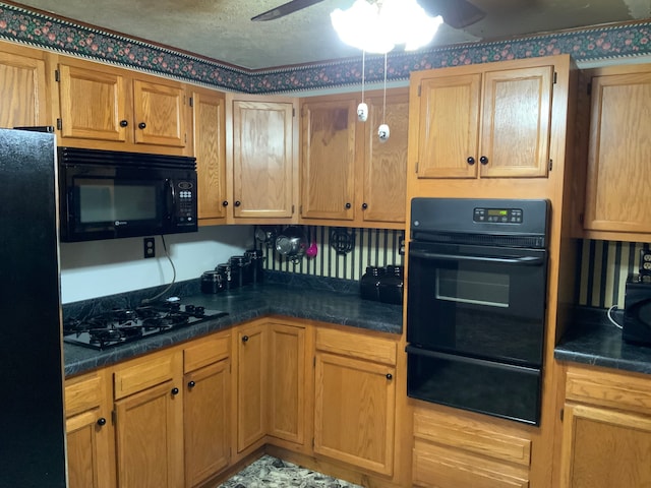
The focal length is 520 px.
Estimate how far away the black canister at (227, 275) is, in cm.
343.6
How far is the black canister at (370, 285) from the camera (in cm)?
311.5
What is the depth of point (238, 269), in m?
3.541
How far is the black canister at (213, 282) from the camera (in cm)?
329.3
